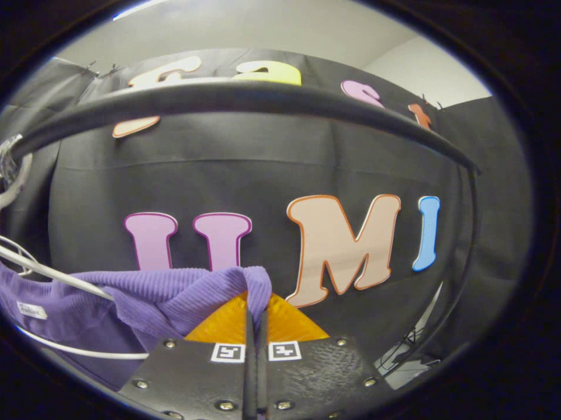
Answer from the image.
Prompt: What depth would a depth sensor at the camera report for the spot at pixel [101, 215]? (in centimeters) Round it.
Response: It's 30 cm away.

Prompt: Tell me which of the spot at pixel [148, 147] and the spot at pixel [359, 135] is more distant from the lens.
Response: My answer is the spot at pixel [359, 135].

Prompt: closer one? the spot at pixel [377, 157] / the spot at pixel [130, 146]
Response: That's the spot at pixel [130, 146].

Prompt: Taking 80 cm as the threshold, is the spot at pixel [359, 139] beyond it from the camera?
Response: no

